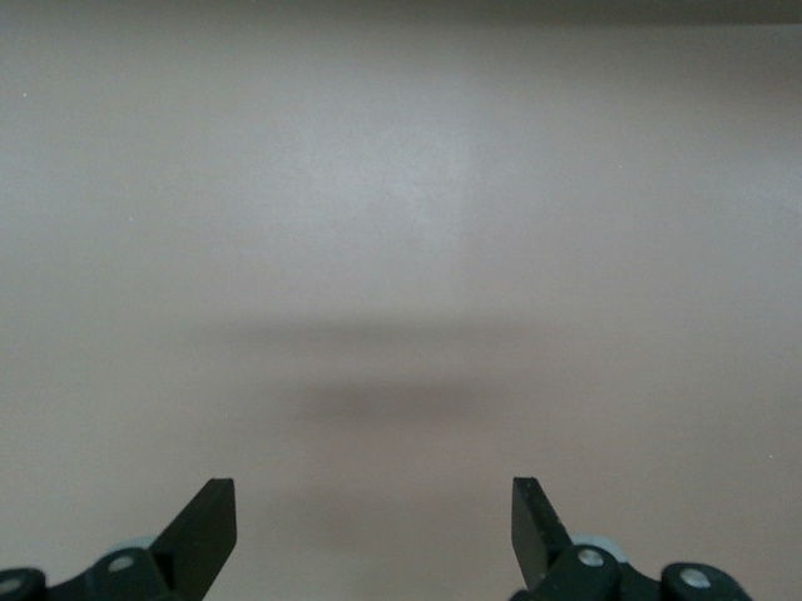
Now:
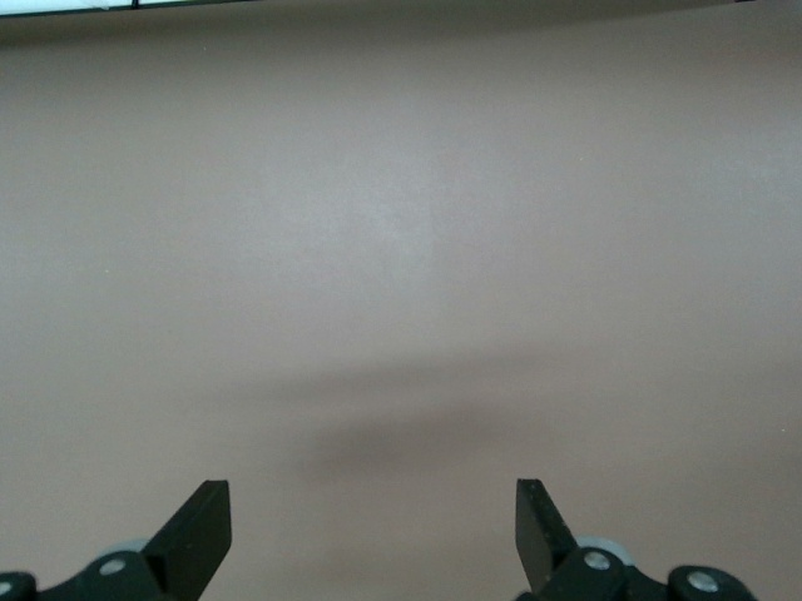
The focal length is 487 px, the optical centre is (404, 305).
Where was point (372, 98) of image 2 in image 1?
[419, 75]
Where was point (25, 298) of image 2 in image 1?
[45, 236]
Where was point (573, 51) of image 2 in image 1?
[630, 54]
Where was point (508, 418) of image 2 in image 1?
[509, 413]
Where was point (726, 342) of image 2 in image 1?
[731, 365]
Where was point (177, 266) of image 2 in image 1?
[201, 222]
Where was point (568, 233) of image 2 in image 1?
[595, 239]
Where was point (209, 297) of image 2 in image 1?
[231, 258]
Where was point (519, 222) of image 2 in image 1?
[549, 222]
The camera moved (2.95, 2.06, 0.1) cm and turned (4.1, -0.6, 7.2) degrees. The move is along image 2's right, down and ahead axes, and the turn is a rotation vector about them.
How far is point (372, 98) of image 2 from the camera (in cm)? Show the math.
Same point in image 1: (419, 75)
Lens distortion: small
With the camera's turn undone = (419, 75) rotated by (-4.1, 0.6, -7.2) degrees = (398, 116)
Parallax in x = 398 - 372 = 26 px
Pixels from centre = 398 - 404 = -6 px
Depth = (focal length * move right - pixels from centre * move ahead) / parallax = (487 * 2.95 - (-6) * 0.1) / 26 = (1436.65 - (-0.6)) / 26 = 1437.25 / 26 = 55.3 cm
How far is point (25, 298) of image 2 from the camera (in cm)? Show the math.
Same point in image 1: (45, 236)
Lens distortion: small
With the camera's turn undone = (45, 236) rotated by (-4.1, 0.6, -7.2) degrees = (51, 316)
Parallax in x = 51 - 25 = 26 px
Pixels from centre = 51 - 404 = -353 px
Depth = (focal length * move right - pixels from centre * move ahead) / parallax = (487 * 2.95 - (-353) * 0.1) / 26 = (1436.65 - (-35.3)) / 26 = 1471.95 / 26 = 56.6 cm
